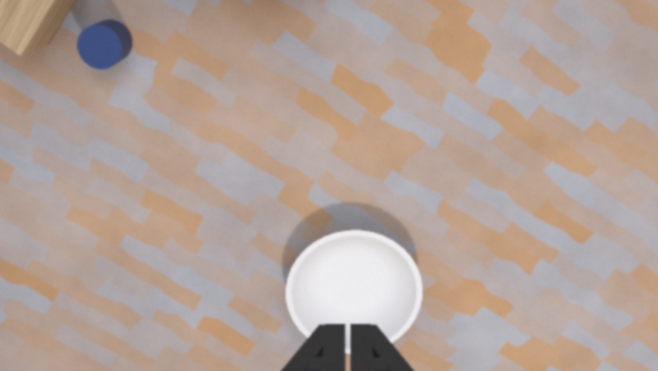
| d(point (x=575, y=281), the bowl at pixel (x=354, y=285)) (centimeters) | 13.1 |
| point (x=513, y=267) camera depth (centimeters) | 44.7 |
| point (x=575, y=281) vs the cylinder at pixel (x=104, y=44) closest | cylinder at pixel (x=104, y=44) |
